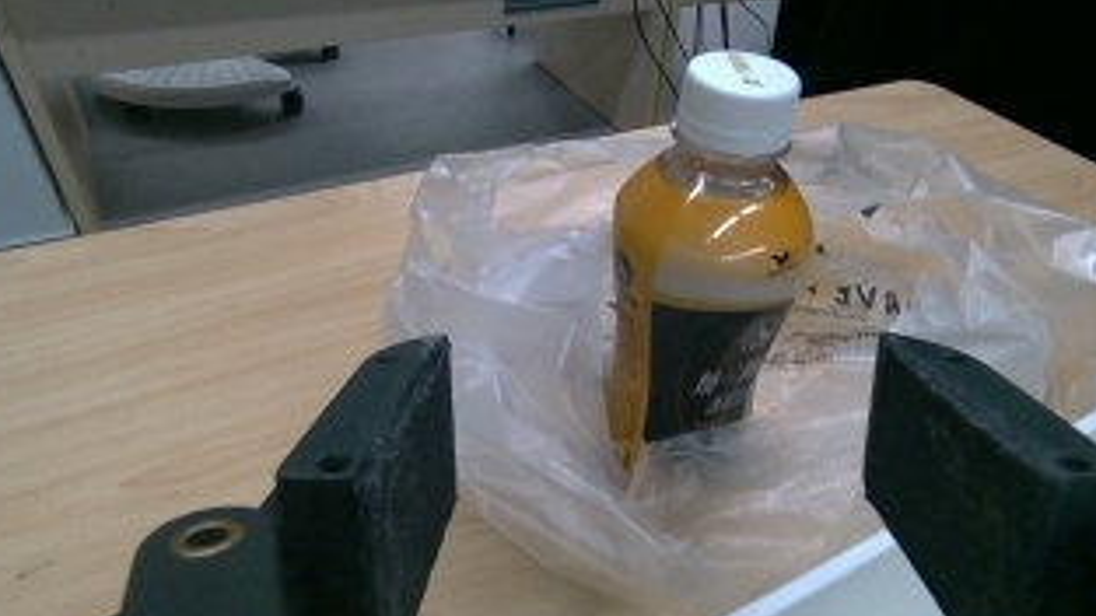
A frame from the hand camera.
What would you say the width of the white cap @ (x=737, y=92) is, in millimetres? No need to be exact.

29 mm.

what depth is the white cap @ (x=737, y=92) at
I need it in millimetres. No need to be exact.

183 mm.

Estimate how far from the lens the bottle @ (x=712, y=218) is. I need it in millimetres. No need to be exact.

197 mm.

